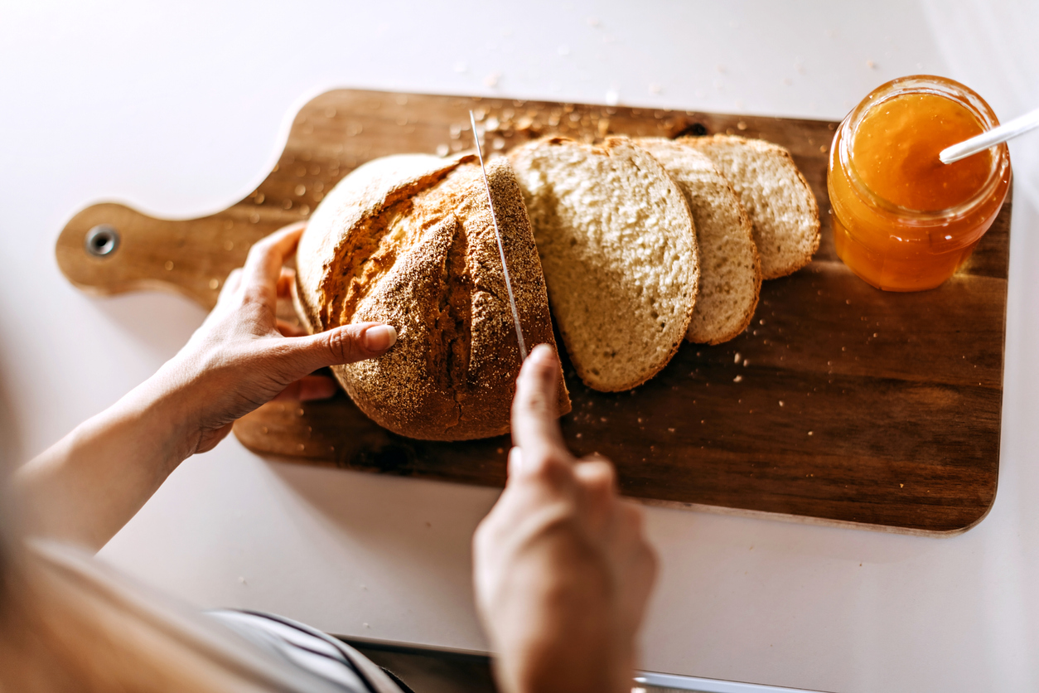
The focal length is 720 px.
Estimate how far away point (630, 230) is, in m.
0.387
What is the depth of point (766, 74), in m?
0.466
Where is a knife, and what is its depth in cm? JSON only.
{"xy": [500, 242], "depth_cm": 34.4}
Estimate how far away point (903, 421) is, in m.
0.414
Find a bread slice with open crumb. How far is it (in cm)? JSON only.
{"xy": [611, 254], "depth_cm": 38.6}
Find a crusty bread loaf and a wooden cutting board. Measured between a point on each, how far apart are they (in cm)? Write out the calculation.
Crusty bread loaf: pixel (428, 290), depth ≈ 34.9 cm
Wooden cutting board: pixel (711, 409), depth ≈ 41.6 cm
Gap across the image ≈ 16.7 cm
Depth gap = 41.6 − 34.9 = 6.7 cm
Total distance = √(gap across the image² + depth gap²) = √(16.7² + 6.7²) = 18.0 cm
